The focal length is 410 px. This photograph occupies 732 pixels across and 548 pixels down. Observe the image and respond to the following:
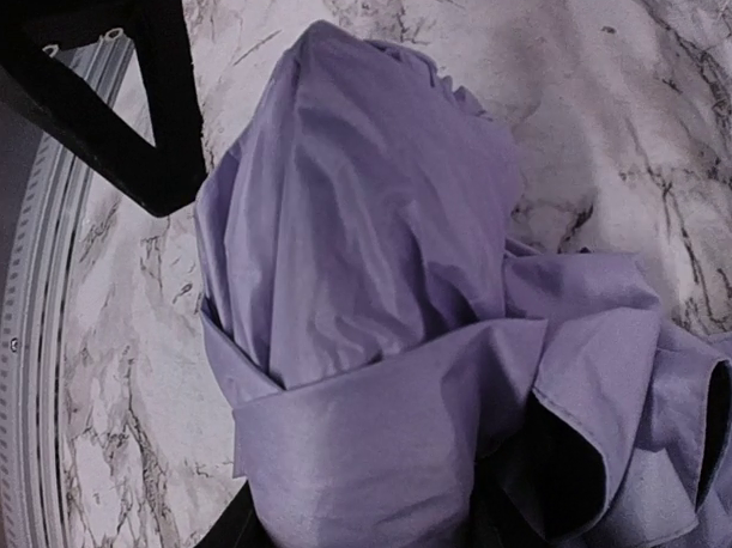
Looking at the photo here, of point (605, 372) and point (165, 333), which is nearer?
point (605, 372)

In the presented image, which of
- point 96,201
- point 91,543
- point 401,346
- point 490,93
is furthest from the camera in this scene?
point 96,201

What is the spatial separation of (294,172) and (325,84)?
16 mm

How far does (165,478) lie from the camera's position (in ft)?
0.465

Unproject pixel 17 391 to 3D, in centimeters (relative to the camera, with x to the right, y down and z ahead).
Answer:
(-23.8, 8.2, 20.5)

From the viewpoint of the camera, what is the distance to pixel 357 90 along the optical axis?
0.061m

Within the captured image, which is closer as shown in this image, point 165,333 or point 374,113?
point 374,113

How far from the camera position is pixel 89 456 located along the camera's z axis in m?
0.162

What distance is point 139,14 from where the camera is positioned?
0.264 feet

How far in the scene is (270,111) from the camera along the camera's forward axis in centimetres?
6.4

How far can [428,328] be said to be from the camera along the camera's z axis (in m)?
0.057

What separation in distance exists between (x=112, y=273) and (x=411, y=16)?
0.184 m

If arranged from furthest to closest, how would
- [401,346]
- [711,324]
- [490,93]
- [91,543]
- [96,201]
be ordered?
[96,201]
[91,543]
[490,93]
[711,324]
[401,346]

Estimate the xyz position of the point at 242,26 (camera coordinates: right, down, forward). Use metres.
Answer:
(-0.066, -0.133, 0.189)

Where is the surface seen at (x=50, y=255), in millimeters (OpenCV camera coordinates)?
(-205, -12, 215)

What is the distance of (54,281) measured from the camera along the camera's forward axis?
206 millimetres

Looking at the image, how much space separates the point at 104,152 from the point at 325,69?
0.047m

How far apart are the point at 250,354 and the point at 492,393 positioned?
0.132 feet

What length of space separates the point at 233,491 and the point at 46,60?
0.143 meters

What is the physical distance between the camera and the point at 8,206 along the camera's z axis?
0.271 m

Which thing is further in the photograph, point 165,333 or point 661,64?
point 165,333

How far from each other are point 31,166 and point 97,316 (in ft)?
0.687

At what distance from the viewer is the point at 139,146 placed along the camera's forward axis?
0.075m
